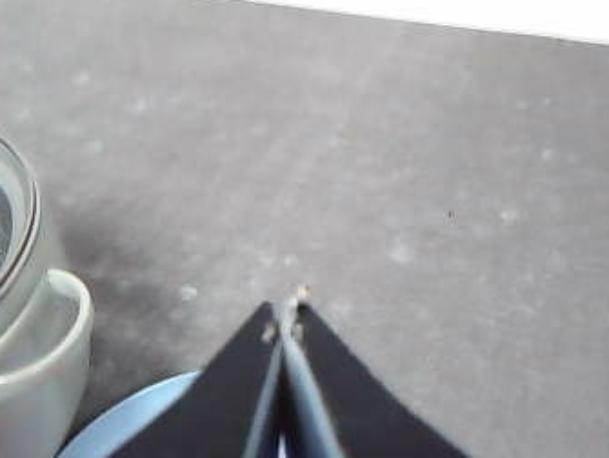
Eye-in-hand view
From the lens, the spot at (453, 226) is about 0.568 metres away.
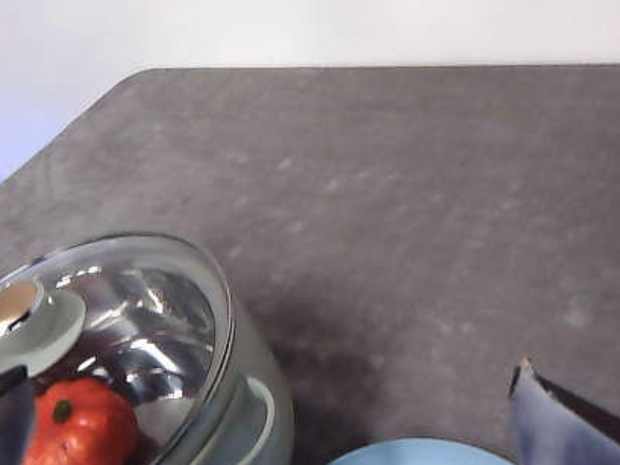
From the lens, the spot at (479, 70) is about 0.762 metres away.
